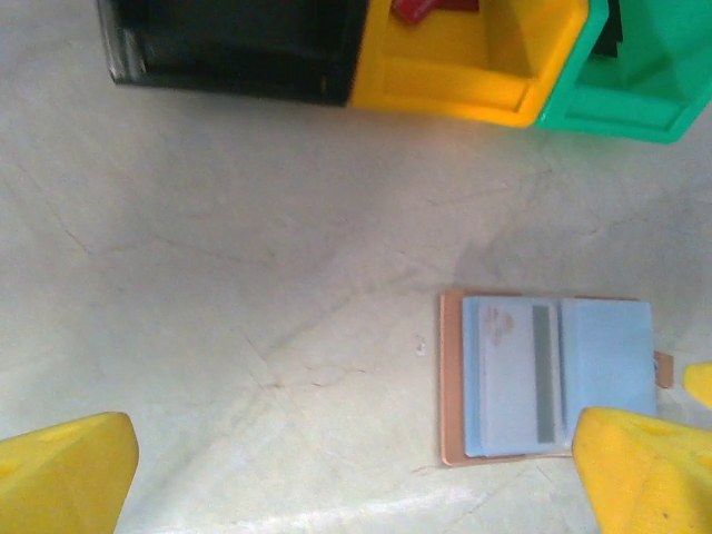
Depth reading at the credit card located at (x=512, y=378)?
Answer: about 26.9 cm
does pixel (x=160, y=120) sit further than 13 cm away from the lens
Reply YES or NO.
Answer: YES
Say the depth of pixel (x=288, y=299).
Answer: about 25.0 cm
Where along the depth axis is the holder located at (x=451, y=378), counting from the camera?
Answer: about 26.4 cm
Does pixel (x=254, y=378) fall at a range of less than 30 cm from the camera? Reply YES or NO.
Answer: YES
Checking: how far is pixel (x=549, y=136) from my camera right now?
Answer: about 31.4 cm
Distance of pixel (x=338, y=478) from camera < 20 cm? Reply YES or NO.
Answer: NO
